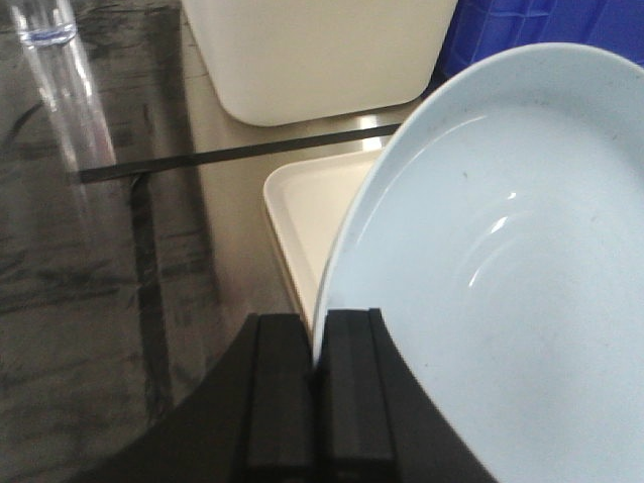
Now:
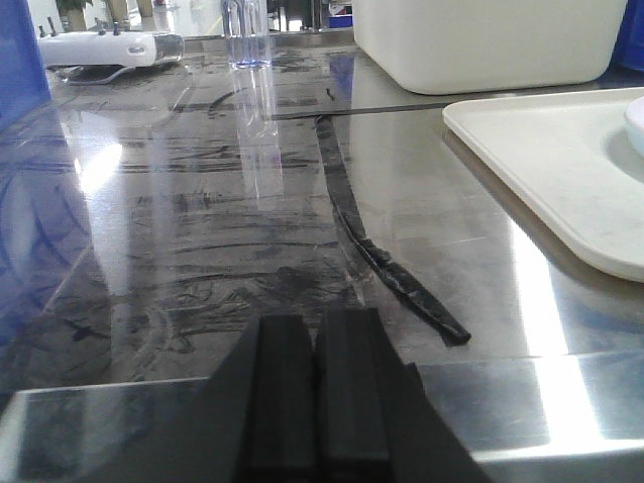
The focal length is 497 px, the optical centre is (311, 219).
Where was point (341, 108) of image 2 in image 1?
[160, 155]
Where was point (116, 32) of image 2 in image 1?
out of view
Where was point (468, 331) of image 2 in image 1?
out of view
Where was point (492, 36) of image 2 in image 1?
[315, 80]
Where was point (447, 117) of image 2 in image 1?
[267, 201]
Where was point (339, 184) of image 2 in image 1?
[153, 329]
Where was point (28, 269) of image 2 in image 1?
out of view
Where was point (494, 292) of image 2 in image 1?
out of view
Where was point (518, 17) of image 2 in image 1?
[341, 62]
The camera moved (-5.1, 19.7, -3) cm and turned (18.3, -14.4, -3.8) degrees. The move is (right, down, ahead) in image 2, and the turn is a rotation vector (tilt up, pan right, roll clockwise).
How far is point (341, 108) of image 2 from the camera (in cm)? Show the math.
Match in image 1: (160, 155)
Lens distortion: small
Without the rotation = (160, 155) rotated by (-18.3, 14.4, 3.8) degrees = (289, 310)
Disparity in y = 310 − 108 = 202 px
Pixels from centre = 310 − 219 = 91 px
Depth = (focal length × move down − pixels from centre × move ahead) ÷ disparity = (497 × 19.7 − 91 × (-3)) ÷ 202 = (9790.9 − (-273)) ÷ 202 = 10063.9 ÷ 202 = 49.8 cm
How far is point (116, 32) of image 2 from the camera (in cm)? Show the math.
Match in image 1: out of view, so can't triangulate
Depth ≈ 61.2 cm
